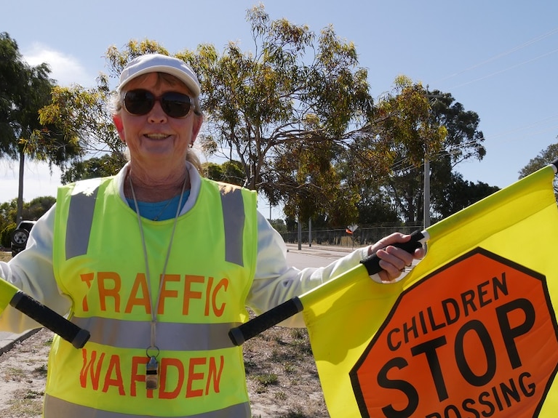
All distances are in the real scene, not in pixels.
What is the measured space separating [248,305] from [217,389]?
48cm

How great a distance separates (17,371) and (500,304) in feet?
19.2

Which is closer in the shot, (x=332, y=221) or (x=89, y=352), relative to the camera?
(x=89, y=352)

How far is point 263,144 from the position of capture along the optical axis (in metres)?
8.33

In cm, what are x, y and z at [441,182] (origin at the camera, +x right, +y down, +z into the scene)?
(1692, -273, 5547)

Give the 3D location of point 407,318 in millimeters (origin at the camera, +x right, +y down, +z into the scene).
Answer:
(521, 445, 2153)

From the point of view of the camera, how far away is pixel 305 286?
85.7 inches

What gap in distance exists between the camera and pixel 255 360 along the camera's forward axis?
6999mm

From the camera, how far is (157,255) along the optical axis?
75.7 inches

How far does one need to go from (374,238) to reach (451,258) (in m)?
44.8

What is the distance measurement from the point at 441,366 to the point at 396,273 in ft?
1.34

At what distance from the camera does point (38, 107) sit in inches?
1079

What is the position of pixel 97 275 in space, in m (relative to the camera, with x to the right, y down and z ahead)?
(-0.65, 0.23, 1.89)

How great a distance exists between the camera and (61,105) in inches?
321

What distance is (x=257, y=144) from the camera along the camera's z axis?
26.5ft

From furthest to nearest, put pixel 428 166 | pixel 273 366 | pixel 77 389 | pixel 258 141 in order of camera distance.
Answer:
1. pixel 428 166
2. pixel 258 141
3. pixel 273 366
4. pixel 77 389

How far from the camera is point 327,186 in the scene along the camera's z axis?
8.44 m

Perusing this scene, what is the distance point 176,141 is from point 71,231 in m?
0.52

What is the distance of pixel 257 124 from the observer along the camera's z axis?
24.0 ft

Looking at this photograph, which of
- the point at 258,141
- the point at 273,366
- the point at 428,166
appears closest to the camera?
the point at 273,366

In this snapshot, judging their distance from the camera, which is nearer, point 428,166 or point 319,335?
point 319,335

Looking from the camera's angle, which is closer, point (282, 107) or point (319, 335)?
point (319, 335)

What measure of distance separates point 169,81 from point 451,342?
60.2 inches
